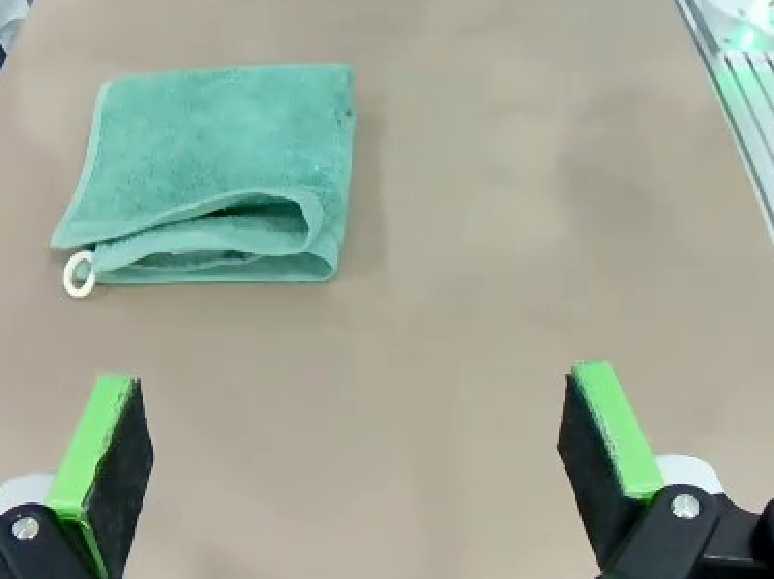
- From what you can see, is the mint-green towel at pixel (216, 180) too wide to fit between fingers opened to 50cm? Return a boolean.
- false
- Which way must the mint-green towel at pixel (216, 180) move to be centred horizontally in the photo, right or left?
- right
